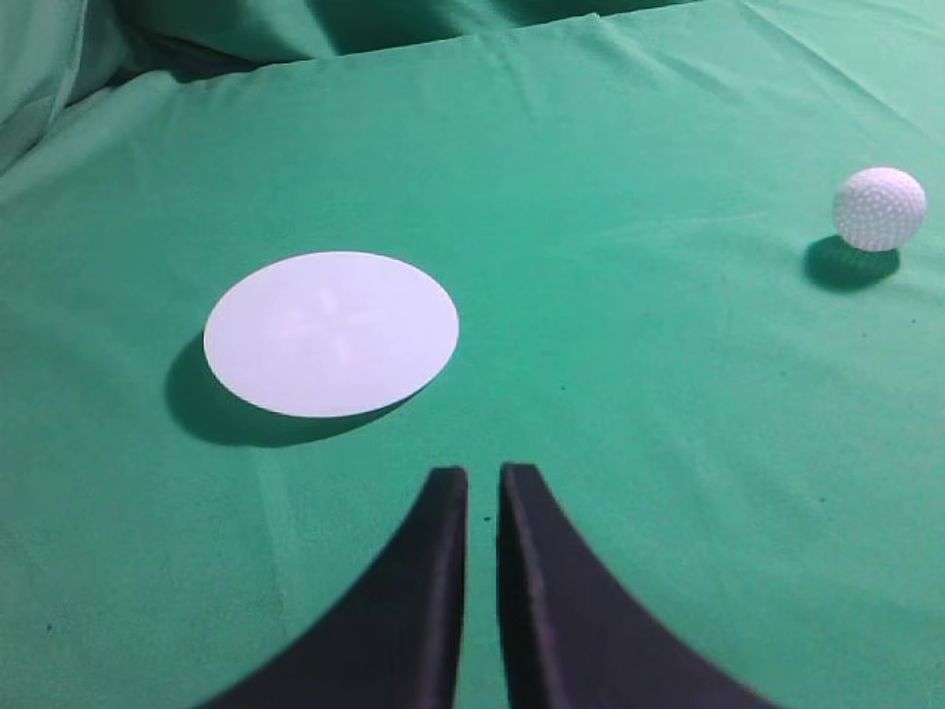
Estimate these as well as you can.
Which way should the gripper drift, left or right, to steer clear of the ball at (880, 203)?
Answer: left
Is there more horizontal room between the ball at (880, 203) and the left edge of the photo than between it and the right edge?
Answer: yes
